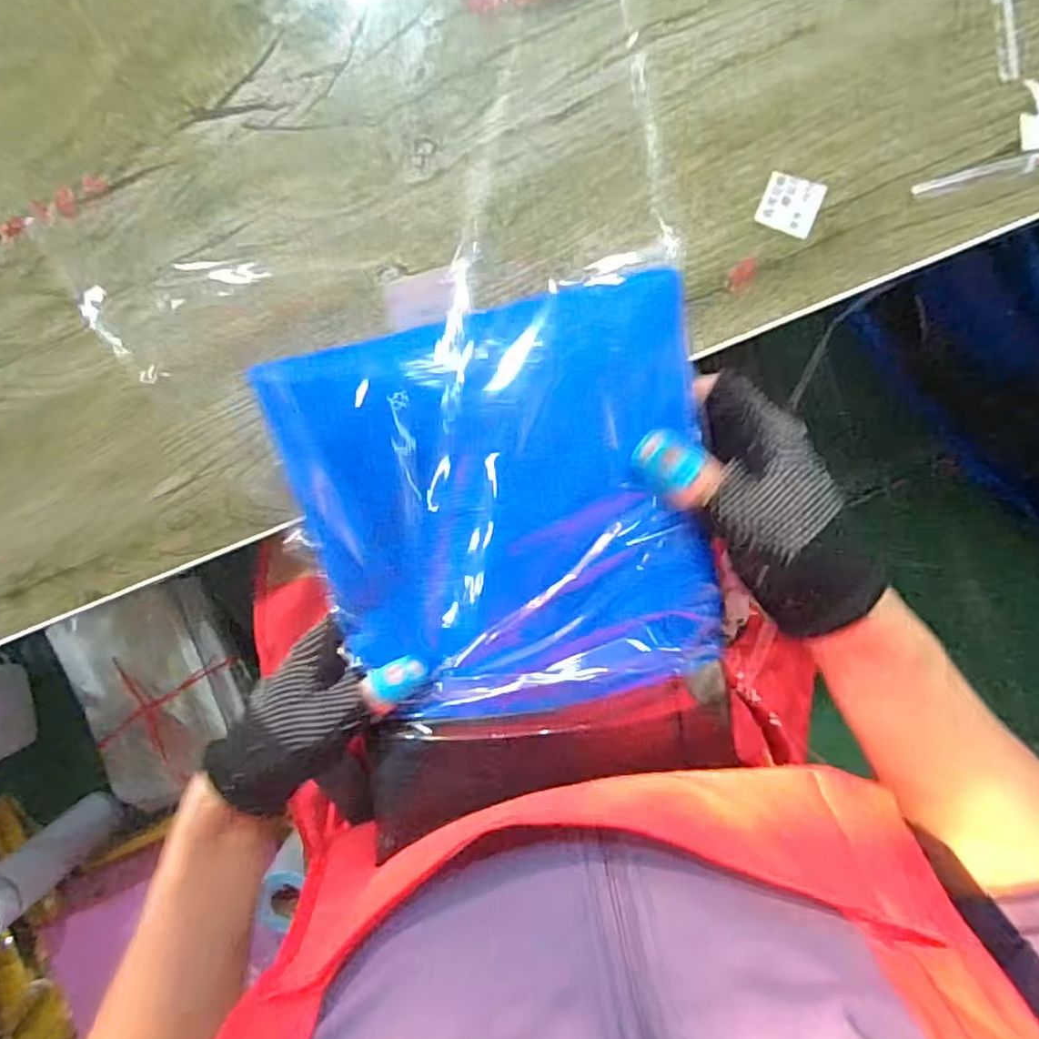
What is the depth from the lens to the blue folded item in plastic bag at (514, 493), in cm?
30.8
